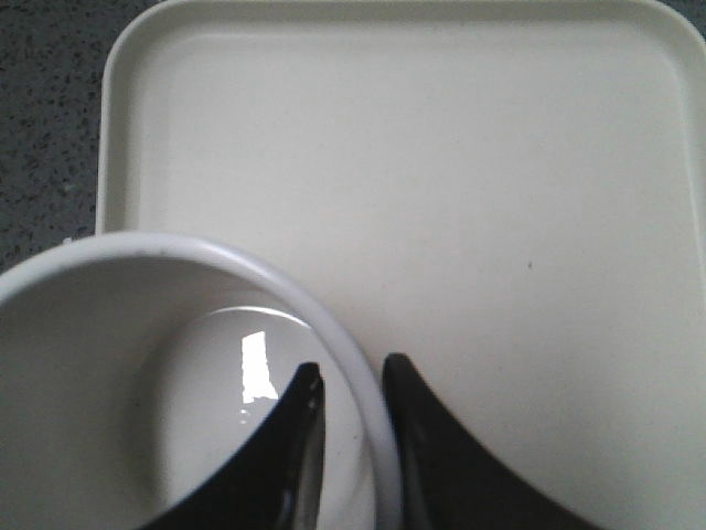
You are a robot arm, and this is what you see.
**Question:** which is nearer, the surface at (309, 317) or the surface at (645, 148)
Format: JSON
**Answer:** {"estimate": "surface at (309, 317)"}

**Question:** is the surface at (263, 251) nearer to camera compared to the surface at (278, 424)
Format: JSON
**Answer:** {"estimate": false}

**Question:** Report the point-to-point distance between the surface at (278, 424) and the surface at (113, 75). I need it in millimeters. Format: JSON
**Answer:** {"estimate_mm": 163}

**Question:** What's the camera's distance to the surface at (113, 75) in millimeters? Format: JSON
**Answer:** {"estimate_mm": 199}

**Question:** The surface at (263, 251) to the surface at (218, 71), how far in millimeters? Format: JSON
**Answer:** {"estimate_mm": 71}

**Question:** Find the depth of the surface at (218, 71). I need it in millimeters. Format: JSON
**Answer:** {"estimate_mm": 206}

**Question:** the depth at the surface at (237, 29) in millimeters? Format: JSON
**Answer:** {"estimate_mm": 208}

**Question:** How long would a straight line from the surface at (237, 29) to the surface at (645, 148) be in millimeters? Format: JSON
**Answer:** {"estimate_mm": 161}

